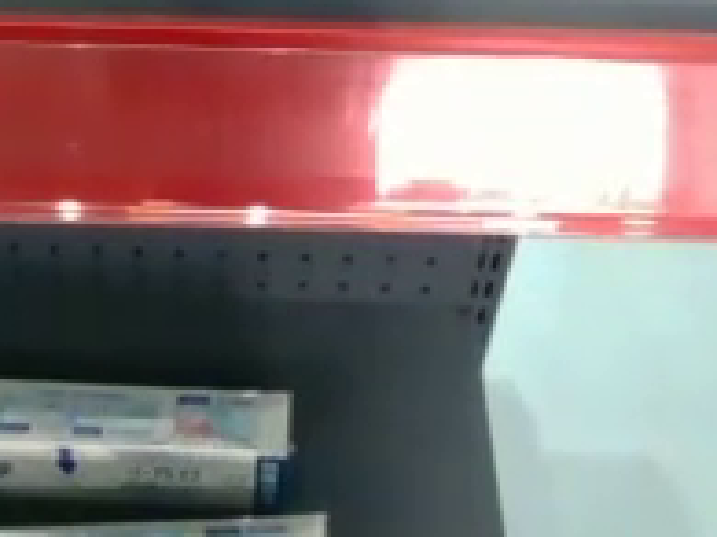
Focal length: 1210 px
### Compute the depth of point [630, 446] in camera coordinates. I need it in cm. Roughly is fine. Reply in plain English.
The distance between the lens and point [630, 446] is 167 cm.

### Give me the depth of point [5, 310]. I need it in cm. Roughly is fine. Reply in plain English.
Along the camera's viewing axis, point [5, 310] is 71 cm out.

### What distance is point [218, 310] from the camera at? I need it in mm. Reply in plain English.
Looking through the camera, point [218, 310] is about 713 mm away.

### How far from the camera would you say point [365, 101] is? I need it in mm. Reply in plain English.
The z-distance from the camera to point [365, 101] is 235 mm.

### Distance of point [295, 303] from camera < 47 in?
Yes

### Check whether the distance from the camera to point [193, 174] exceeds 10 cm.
Yes

